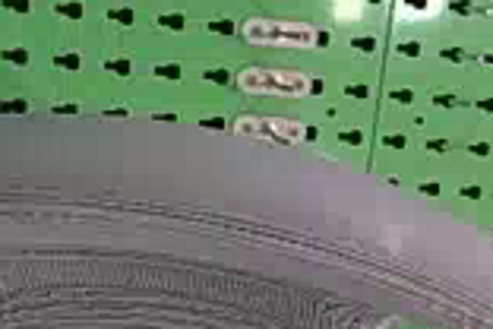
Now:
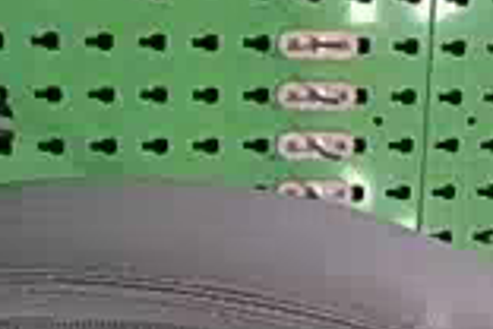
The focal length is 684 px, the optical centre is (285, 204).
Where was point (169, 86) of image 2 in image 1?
[132, 60]
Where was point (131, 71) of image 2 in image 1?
[97, 41]
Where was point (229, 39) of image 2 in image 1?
[194, 20]
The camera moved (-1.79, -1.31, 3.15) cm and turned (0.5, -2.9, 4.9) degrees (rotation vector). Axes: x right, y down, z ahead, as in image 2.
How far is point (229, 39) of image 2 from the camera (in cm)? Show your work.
Match in image 1: (194, 20)
Lens distortion: small
With the camera's turn undone = (194, 20) rotated by (-0.5, 2.9, -4.9) degrees = (214, 34)
Parallax in x = 214 - 229 = -15 px
Pixels from centre = 214 - 285 = -71 px
Depth = (focal length · move right - pixels from centre · move ahead) / parallax = (684 · (-1.79) - (-71) · 3.15) / (-15) = (-1224.36 - (-223.65)) / (-15) = -1000.71 / (-15) = 66.7 cm
